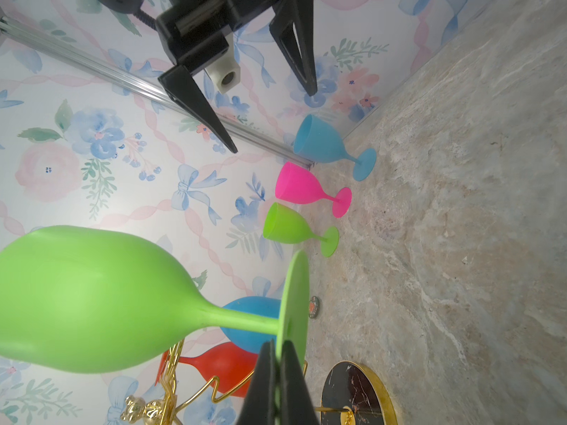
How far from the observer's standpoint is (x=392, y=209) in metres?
0.444

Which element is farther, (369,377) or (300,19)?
(369,377)

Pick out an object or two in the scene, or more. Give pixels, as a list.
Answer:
- close green glass [82,298]

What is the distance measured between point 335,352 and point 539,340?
1.019 ft

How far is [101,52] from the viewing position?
0.680 metres

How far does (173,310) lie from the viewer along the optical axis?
3.98 inches

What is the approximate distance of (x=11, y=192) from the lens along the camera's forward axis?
571 mm

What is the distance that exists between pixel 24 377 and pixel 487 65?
1.025 m

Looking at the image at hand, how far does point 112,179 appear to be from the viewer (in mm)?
667

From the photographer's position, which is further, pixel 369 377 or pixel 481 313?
pixel 369 377

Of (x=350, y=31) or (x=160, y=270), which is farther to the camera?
(x=350, y=31)

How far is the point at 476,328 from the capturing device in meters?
0.272

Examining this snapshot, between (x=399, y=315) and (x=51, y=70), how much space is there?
3.414ft

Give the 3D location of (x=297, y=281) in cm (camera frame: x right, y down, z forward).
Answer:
(0.6, 3.1, 11.4)

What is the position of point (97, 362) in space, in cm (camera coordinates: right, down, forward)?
(-7.7, 5.8, 9.5)

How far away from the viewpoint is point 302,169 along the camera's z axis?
21.12 inches

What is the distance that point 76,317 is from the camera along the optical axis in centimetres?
9.1

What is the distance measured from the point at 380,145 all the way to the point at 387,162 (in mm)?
57
